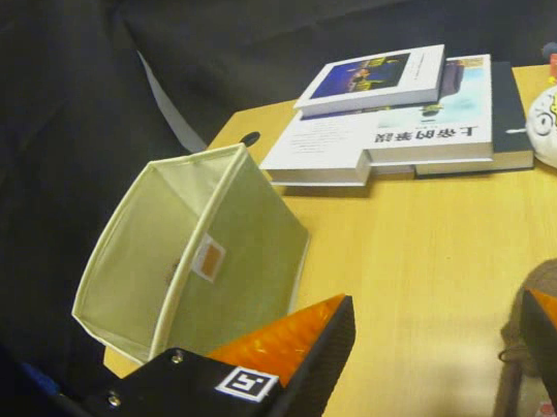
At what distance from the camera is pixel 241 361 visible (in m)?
0.104

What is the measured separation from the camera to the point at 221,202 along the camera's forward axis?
33.2 centimetres

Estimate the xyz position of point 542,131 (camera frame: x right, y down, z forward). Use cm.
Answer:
(29.5, -10.0, 29.2)

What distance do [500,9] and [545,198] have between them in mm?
492

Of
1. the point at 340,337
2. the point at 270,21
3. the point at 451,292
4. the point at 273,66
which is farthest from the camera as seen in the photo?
the point at 273,66

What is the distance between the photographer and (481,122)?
1.108 ft

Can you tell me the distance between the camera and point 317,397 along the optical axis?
10.0cm

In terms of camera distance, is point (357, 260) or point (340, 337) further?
point (357, 260)

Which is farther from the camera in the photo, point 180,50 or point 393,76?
point 180,50

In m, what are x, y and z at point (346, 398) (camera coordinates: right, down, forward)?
(0.042, 0.228, 0.302)

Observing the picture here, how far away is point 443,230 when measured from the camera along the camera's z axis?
0.356 metres

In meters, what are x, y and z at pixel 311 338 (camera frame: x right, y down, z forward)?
(0.007, 0.054, 0.117)

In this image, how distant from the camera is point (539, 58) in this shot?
1.595ft

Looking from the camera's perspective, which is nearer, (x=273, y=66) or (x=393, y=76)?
(x=393, y=76)

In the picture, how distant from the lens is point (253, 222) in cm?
37.0

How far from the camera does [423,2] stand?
531mm

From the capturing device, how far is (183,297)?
0.275 m

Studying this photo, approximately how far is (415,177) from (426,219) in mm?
81

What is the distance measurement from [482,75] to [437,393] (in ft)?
1.619

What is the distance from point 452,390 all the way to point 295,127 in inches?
18.75

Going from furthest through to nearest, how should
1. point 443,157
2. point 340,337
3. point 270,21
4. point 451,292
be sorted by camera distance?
point 270,21 → point 443,157 → point 451,292 → point 340,337

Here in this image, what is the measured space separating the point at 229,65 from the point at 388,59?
516mm

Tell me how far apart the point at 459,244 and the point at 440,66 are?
0.322 meters
